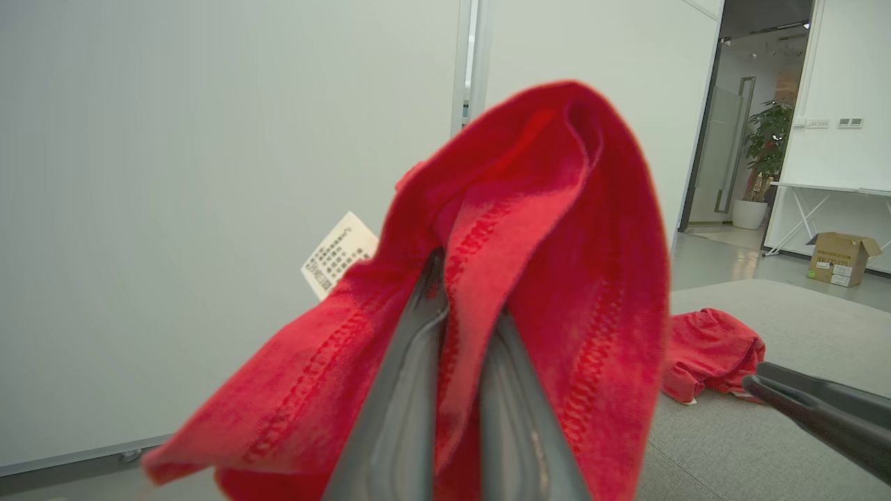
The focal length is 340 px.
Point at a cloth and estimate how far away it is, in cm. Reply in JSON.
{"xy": [715, 348], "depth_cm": 46.1}
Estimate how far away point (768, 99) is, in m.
3.871
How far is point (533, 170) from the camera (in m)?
0.082
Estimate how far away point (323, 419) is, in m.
0.075
